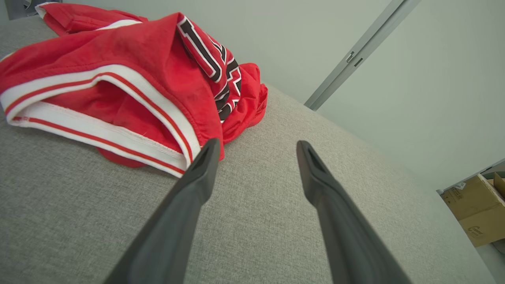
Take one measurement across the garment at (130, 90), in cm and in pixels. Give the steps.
Actual span ~ 11.9 cm
Endpoints: (106, 158), (156, 20)
Span in the image = sqrt((156 - 106)**2 + (158 - 20)**2) = 147 px
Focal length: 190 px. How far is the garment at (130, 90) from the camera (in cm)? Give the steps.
Distance = focal length * actual span / span in the image = 190 * 11.9 / 147 = 15.4 cm
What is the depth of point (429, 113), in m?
0.685
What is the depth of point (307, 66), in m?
0.654
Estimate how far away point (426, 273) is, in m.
0.260
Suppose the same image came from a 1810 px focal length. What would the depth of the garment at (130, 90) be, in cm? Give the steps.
Distance = focal length * actual span / span in the image = 1810 * 11.9 / 147 = 146.5 cm
